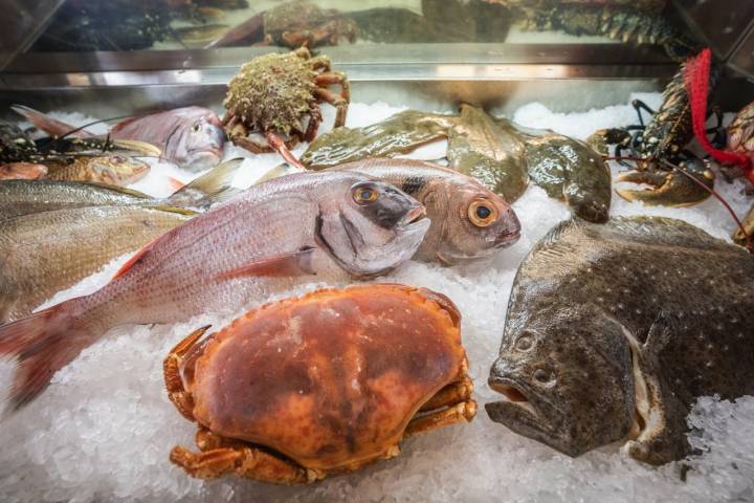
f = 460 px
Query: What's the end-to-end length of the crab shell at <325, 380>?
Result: about 16.4 cm
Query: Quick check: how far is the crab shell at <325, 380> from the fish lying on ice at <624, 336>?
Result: about 20.4 cm
